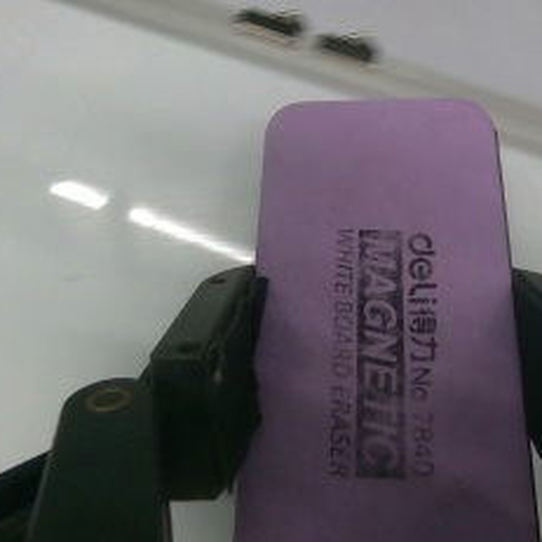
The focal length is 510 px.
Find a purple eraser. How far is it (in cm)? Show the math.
Pixel: (388, 470)
Endpoints: (263, 332), (512, 332)
Span in pixels = 512 - 263 = 249 px
Actual span: about 4.1 cm
Distance = focal length * actual span / span in pixels = 510 * 4.1 / 249 = 8.4 cm
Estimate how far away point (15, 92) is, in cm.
14.3
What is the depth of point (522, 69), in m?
0.176
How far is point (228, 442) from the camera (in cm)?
7.3
